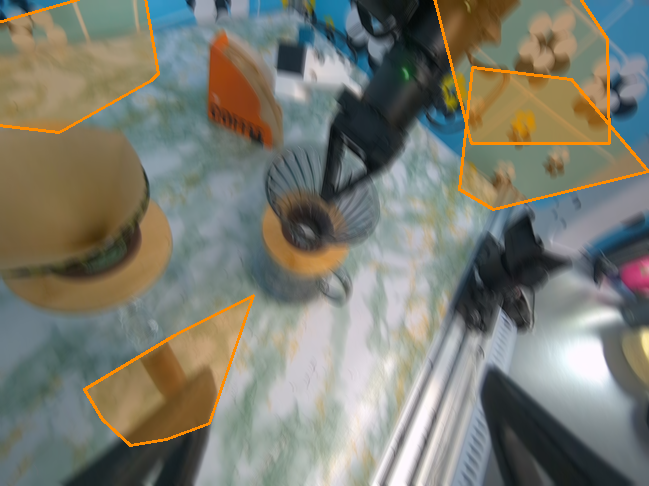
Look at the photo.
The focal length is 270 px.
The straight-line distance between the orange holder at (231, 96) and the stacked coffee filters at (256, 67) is 65 millimetres.
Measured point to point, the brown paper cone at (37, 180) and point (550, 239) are 515 millimetres apart.
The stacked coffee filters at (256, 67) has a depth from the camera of 430 millimetres.
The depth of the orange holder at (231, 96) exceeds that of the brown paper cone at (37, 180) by 225 millimetres.
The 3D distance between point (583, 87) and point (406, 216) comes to 426 millimetres.
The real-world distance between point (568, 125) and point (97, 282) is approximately 794 millimetres.
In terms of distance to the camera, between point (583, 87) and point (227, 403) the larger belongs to point (583, 87).
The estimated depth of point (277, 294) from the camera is 341 millimetres.
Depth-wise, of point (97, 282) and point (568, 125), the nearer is point (97, 282).
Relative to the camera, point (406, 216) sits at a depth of 506 millimetres.
